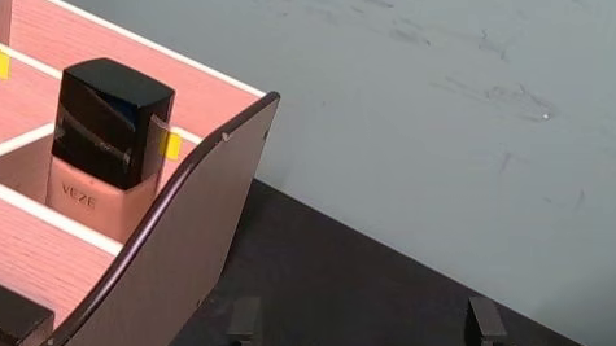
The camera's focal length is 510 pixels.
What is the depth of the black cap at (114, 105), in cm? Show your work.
True span ≈ 4.8 cm
Opposite edges: (103, 180), (121, 65)
Apparent span = sqrt((121 - 103)^2 + (180 - 65)^2) = 116 px
Distance from the camera = focal length * true span / apparent span = 510 * 4.8 / 116 = 21.1 cm
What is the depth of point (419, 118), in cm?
40.7
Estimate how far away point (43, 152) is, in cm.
23.7
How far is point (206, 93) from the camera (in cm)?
27.5
